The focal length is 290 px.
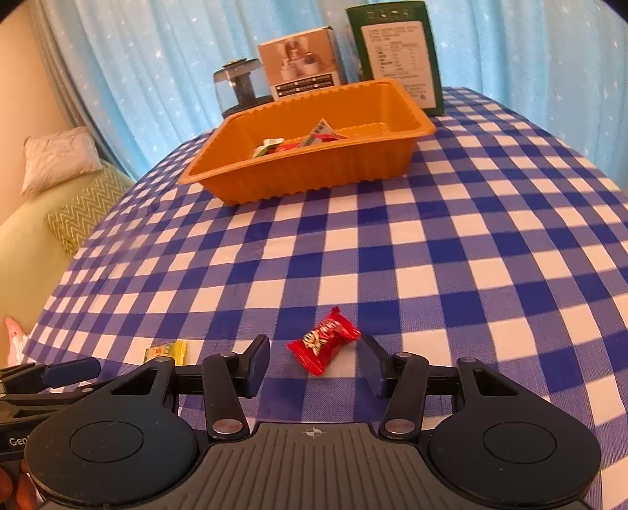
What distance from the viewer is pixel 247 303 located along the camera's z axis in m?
0.223

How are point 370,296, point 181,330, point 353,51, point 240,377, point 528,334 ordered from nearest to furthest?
1. point 240,377
2. point 528,334
3. point 370,296
4. point 181,330
5. point 353,51

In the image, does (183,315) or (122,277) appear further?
(122,277)

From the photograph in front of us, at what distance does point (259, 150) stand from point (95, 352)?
0.332 metres

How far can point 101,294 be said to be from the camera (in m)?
0.292

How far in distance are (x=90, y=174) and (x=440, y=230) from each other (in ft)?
4.765

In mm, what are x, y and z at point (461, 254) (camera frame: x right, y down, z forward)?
(111, -13, 201)

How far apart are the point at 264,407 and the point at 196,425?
0.045 metres

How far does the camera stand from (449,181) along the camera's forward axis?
27.0 centimetres

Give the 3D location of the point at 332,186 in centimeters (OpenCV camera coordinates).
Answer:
(2.1, -9.3, 31.3)

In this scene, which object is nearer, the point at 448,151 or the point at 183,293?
the point at 183,293

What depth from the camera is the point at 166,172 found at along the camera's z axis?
1.799 feet

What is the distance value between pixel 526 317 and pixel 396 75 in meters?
0.400

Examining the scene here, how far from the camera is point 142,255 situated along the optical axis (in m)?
0.325

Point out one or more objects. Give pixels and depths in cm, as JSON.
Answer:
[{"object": "yellow-green candy", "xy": [167, 350], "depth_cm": 19.6}, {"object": "tray", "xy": [298, 172], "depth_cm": 29.4}, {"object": "red candy", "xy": [325, 340], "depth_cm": 16.3}]

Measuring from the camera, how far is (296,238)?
0.265m

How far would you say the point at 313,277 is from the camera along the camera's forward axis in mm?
225

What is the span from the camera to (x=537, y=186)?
0.758 feet
